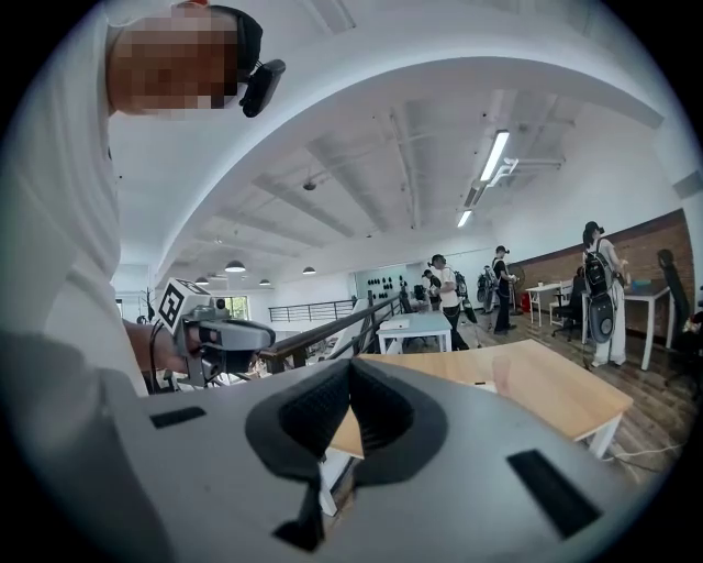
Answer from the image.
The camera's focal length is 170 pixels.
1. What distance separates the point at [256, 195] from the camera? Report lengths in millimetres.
3225 mm
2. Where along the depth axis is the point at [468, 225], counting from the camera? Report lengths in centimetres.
504.3 cm
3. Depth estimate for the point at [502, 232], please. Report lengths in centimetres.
402.0 cm
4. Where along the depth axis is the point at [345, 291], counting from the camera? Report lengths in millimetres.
6035 mm
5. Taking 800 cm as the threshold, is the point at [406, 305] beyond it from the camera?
No
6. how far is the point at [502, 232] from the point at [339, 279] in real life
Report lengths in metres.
5.775 m
